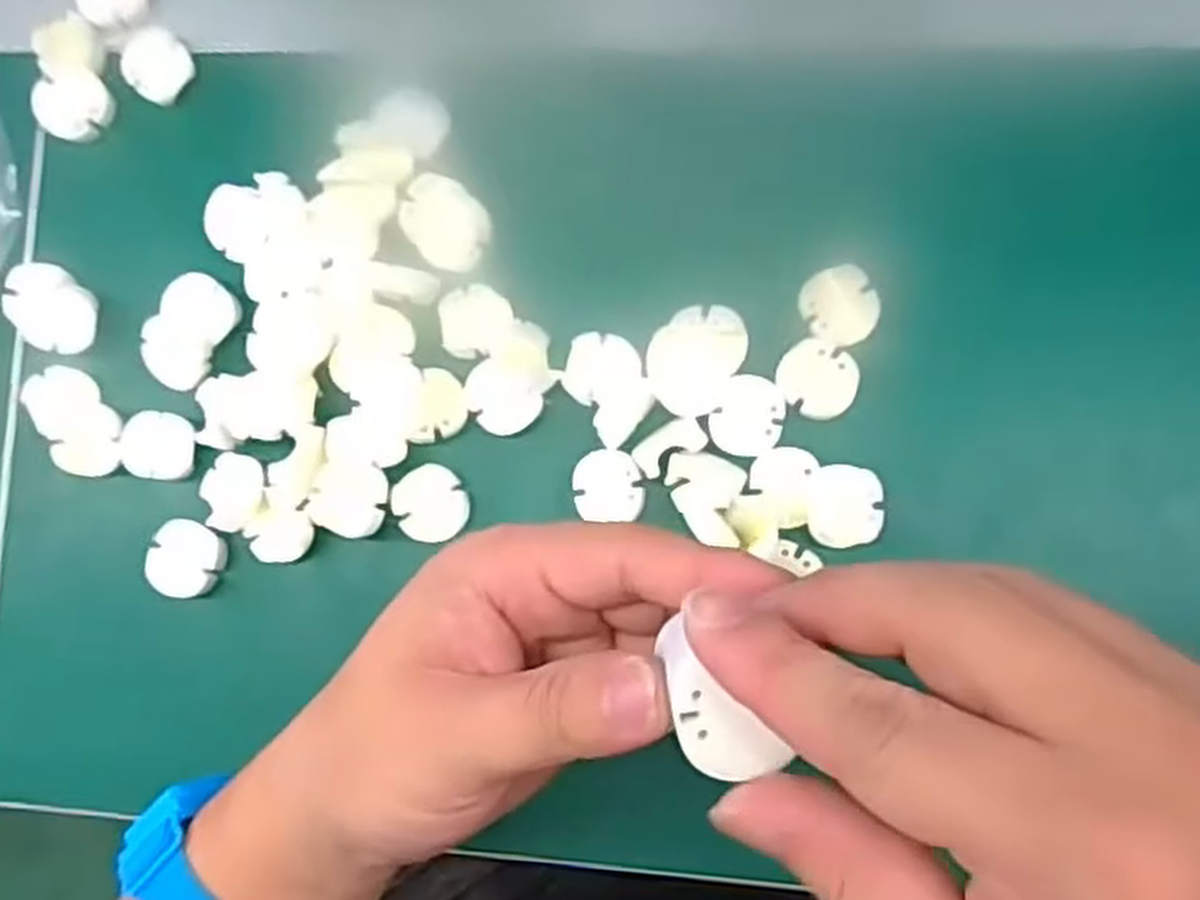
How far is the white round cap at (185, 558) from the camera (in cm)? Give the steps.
Opposite edges: (144, 558), (227, 558)
True span ≈ 3.1 cm
Span in pixels = 227 - 144 = 83 px
Focal length ≈ 990 px
Depth = focal length * true span / span in pixels = 990 * 3.1 / 83 = 37.0 cm
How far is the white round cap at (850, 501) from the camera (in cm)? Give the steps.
Opposite edges: (846, 464), (846, 548)
True span ≈ 2.9 cm
Span in pixels = 548 - 464 = 84 px
Depth = focal length * true span / span in pixels = 990 * 2.9 / 84 = 34.2 cm
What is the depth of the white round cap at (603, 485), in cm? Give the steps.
Opposite edges: (572, 488), (643, 488)
True span ≈ 2.5 cm
Span in pixels = 643 - 572 = 71 px
Depth = focal length * true span / span in pixels = 990 * 2.5 / 71 = 34.9 cm
